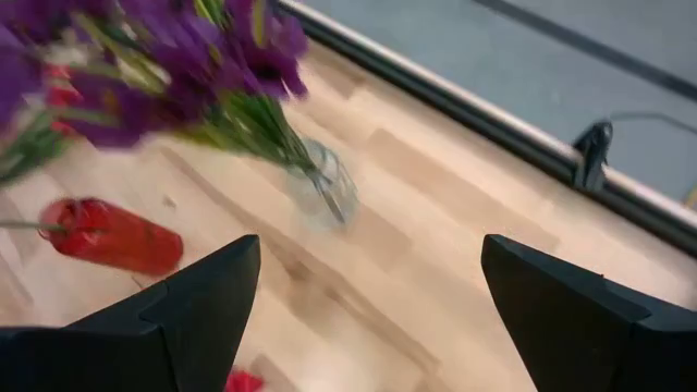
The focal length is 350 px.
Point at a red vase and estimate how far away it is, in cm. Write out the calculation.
Pixel: (110, 239)
Edges: (41, 215), (181, 255)
Span in pixels = sqrt((181 - 41)^2 + (255 - 215)^2) = 146 px
True span ≈ 13.0 cm
Depth = focal length * true span / span in pixels = 350 * 13.0 / 146 = 31.2 cm
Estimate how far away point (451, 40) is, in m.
1.51
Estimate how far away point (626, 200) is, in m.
0.33
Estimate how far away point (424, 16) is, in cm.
157.7
